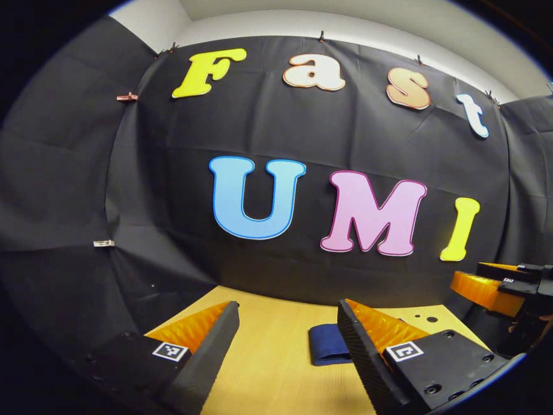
Q: Please estimate how far point (332, 141) lies from point (270, 183). I need it in mm. Number only.
A: 267
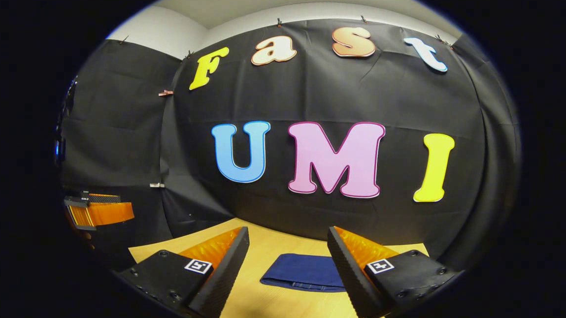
Q: Please estimate how far point (179, 86) lies from the dark blue jeans @ (300, 275). I need it in mm. Number only.
A: 1589
